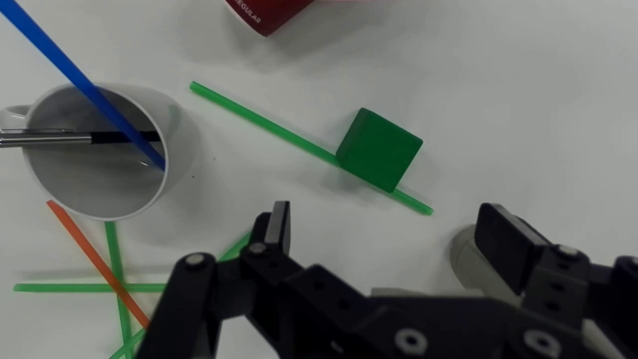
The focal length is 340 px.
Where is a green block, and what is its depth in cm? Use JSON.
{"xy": [380, 147], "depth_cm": 26.7}
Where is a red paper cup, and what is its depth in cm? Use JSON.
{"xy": [264, 14], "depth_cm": 23.9}
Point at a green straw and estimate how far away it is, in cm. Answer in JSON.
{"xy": [198, 88], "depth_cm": 29.7}
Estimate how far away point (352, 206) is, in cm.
33.3
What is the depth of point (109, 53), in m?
0.29
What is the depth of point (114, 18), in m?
0.28
